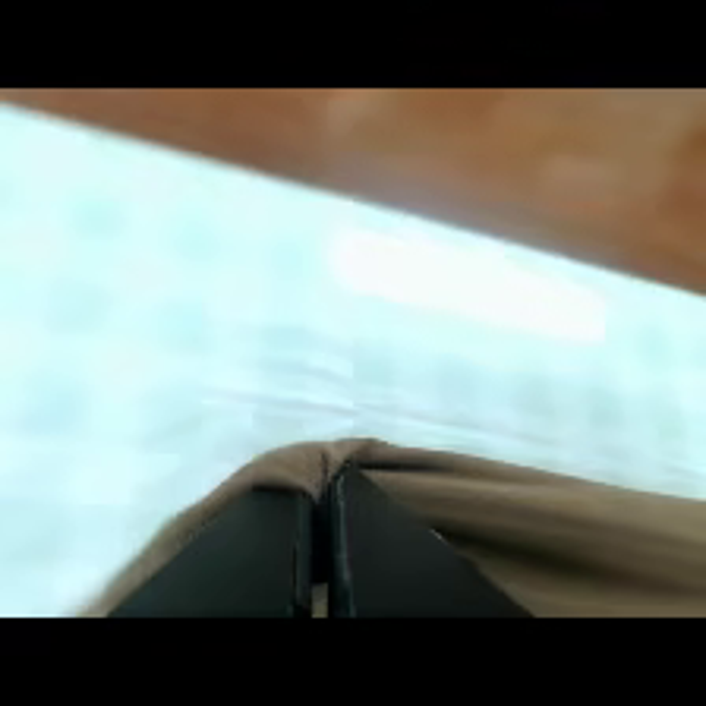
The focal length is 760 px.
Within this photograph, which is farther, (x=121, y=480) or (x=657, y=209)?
(x=657, y=209)

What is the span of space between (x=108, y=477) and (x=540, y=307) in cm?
41.6

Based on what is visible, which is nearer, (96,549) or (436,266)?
(96,549)

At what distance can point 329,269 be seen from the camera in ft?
2.044

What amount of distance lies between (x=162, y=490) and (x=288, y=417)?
108 mm

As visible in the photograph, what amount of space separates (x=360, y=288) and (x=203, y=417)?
18.1 centimetres

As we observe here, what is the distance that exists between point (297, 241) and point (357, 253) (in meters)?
0.054

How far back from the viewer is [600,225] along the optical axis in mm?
687

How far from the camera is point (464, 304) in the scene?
665 mm

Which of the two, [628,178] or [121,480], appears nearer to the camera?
[121,480]

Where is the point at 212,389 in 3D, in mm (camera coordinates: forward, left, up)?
(540, 83, -17)

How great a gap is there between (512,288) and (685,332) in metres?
0.204

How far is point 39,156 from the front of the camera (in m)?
0.565

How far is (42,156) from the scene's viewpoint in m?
0.566

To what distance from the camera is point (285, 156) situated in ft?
2.045

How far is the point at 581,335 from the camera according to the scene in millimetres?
703

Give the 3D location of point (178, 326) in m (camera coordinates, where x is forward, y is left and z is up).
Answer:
(0.550, 0.109, 0.028)

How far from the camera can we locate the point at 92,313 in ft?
1.737

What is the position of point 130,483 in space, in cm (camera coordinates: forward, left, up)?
(49.0, 12.8, -7.7)

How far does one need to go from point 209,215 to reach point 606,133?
1.036ft

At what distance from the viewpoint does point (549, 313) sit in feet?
2.291
